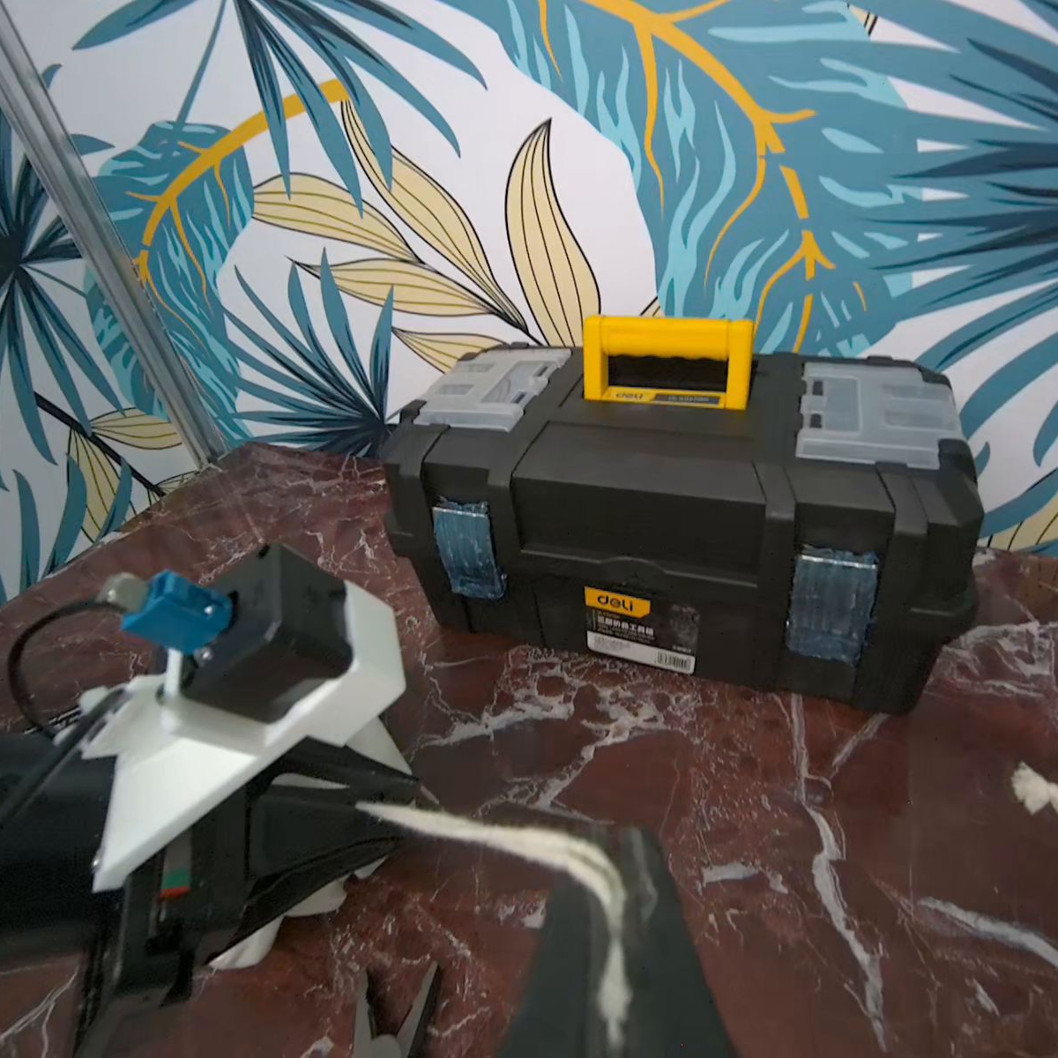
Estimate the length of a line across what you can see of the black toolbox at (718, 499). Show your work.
Actual size ≈ 38.7 cm
Edges: (394, 435), (973, 550)
Size in pixels = √((973 − 394)² + (550 − 435)²) = 590 px
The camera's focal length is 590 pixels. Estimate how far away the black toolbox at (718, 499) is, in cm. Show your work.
Distance from the camera = focal length × actual size / size in pixels = 590 × 38.7 / 590 = 38.7 cm
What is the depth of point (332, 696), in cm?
15.4
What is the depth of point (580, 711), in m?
0.457
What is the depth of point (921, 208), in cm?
45.7
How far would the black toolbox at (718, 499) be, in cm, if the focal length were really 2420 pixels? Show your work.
Distance from the camera = focal length × actual size / size in pixels = 2420 × 38.7 / 590 = 158.7 cm
